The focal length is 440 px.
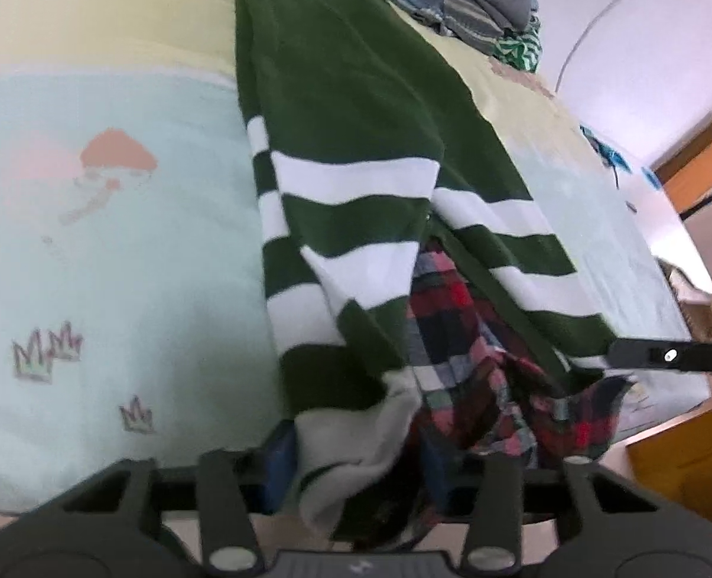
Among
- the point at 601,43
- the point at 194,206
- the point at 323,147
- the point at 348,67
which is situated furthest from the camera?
the point at 601,43

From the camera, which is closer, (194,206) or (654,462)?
(194,206)

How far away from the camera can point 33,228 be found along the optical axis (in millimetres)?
159

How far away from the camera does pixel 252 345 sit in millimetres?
177

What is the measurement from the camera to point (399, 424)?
14.4cm

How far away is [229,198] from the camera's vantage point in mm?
214

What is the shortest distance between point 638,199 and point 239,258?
3.493ft

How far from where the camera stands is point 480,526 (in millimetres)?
64

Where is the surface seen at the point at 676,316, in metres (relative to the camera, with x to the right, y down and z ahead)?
(0.352, 0.023, 0.392)

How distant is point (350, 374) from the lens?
16.1 cm

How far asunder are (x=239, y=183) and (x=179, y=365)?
0.347ft

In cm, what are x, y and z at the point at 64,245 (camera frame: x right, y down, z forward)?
(-12.8, -2.2, 16.2)

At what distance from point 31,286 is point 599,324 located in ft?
1.026

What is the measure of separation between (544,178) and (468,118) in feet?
0.374

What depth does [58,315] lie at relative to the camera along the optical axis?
146 millimetres

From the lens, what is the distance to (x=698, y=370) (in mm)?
193

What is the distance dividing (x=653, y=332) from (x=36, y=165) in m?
0.483

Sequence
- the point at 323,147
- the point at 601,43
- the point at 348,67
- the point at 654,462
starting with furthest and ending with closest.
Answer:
the point at 654,462, the point at 601,43, the point at 348,67, the point at 323,147

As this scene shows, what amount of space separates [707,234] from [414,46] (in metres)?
2.586

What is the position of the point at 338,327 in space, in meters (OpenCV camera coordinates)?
(-0.007, 0.015, 0.171)

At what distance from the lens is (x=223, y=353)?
0.558ft

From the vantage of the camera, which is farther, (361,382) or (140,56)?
(140,56)

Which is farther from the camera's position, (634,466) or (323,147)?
(634,466)
